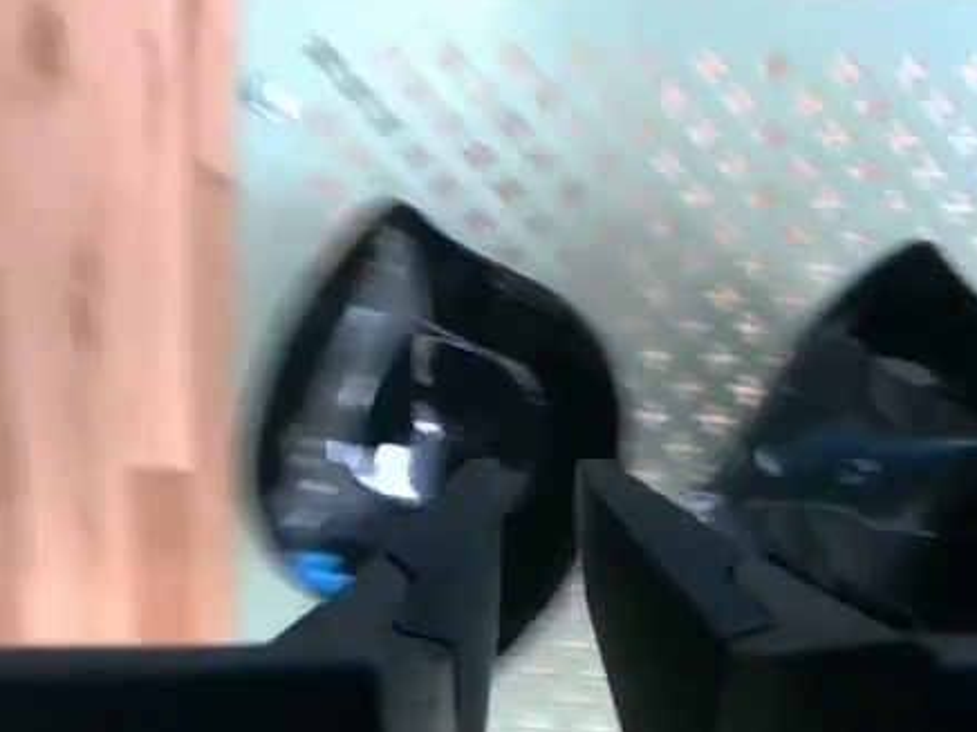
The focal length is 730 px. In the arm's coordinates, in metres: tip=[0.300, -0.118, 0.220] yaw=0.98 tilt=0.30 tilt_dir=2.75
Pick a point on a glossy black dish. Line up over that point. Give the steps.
Glossy black dish: at (417, 395)
Spot straight below the gripper: (542, 431)
Gap right in the image ≈ -0.027 m
Gap up in the image ≈ 0.008 m
Image right, in the arm's axes = (cos(yaw), sin(yaw)) = (cos(0.98), sin(0.98)) = (0.557, 0.830)
Image up, in the arm's axes = (-sin(yaw), cos(yaw)) = (-0.830, 0.557)
Move = gap right * image right + gap up * image up = -0.027 * (0.557, 0.830) + 0.008 * (-0.830, 0.557) = (-0.022, -0.018) m
Target = tip + move = (0.300, -0.118) + (-0.022, -0.018) = (0.278, -0.136) m
Distance to move = sqrt((-0.022)^2 + (-0.018)^2) = 0.028 m
Lined up before moving (within 0.02 m)? 0.028 >= 0.02, so no
